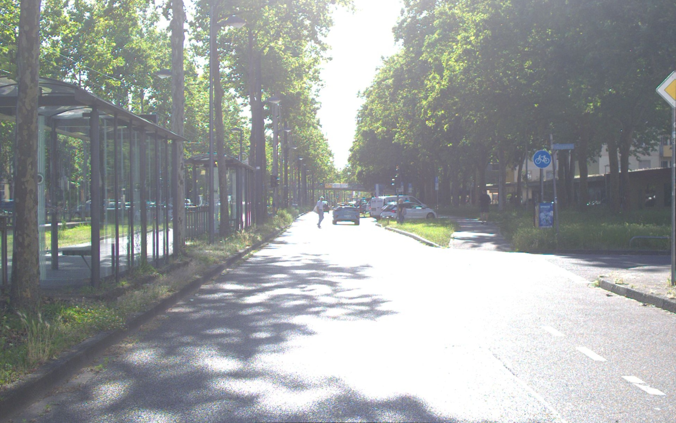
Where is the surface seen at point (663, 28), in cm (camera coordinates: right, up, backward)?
(1011, 548, -3726)

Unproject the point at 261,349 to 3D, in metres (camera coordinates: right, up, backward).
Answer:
(-0.76, -1.44, -12.32)

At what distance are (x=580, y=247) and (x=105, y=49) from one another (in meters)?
46.5

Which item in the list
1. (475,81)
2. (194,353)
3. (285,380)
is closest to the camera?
(285,380)

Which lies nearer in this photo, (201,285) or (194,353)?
(194,353)

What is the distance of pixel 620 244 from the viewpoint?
3464cm

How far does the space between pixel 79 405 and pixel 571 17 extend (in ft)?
123

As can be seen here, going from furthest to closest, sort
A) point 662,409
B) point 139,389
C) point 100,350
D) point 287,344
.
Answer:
point 287,344 > point 100,350 > point 139,389 > point 662,409

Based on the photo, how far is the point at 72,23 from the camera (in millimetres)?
62448

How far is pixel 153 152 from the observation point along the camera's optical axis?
1935 centimetres

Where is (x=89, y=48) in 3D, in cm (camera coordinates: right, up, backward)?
(-1501, 958, -7346)

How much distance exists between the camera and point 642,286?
18.6 metres

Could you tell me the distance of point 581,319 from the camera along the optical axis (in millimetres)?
15403

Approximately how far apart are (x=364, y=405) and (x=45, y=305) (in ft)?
15.8

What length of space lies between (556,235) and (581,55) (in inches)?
352

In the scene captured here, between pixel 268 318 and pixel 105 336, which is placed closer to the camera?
pixel 105 336

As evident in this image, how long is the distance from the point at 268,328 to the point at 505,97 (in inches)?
1648

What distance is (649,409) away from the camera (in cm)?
896

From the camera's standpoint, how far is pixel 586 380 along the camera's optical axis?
1033 centimetres

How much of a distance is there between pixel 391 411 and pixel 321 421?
0.61m

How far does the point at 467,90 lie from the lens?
55.5 m

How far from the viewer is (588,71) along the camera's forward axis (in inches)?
1630

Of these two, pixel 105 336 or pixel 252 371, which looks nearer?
pixel 252 371
